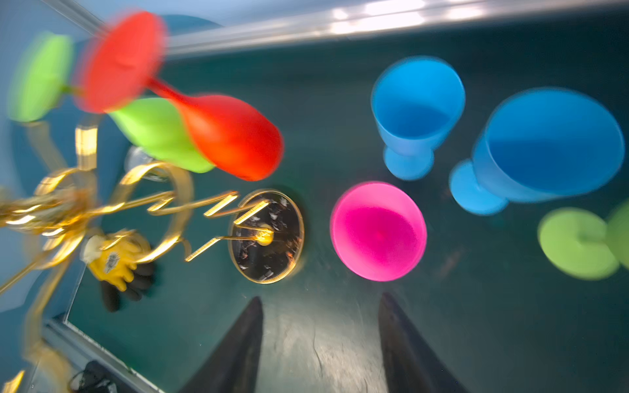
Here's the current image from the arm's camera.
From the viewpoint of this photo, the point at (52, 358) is 544 mm away.
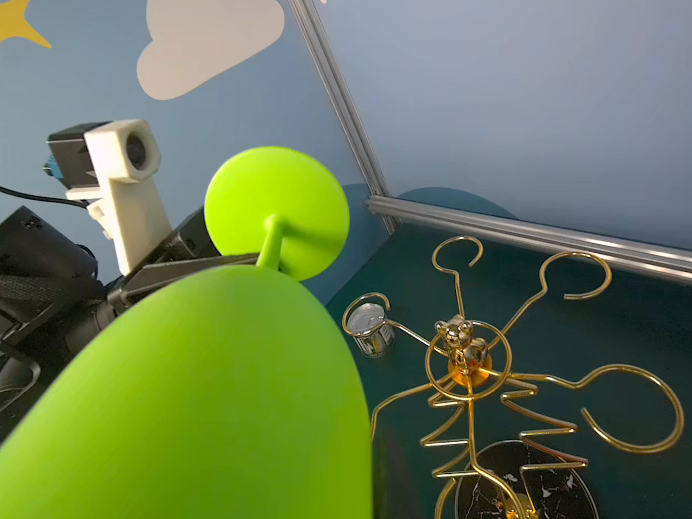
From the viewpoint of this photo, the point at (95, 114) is 611 mm away.
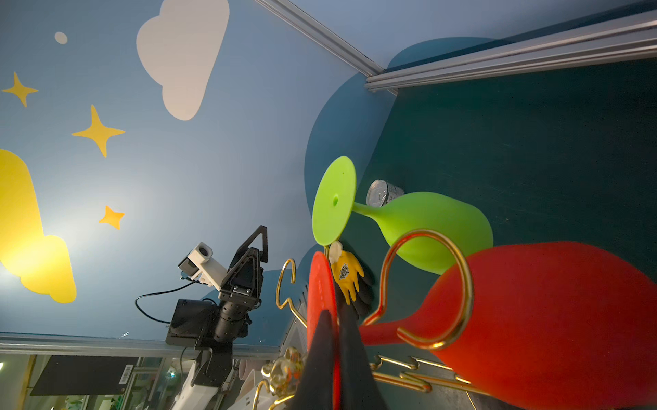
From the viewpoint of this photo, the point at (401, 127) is 644 mm away.
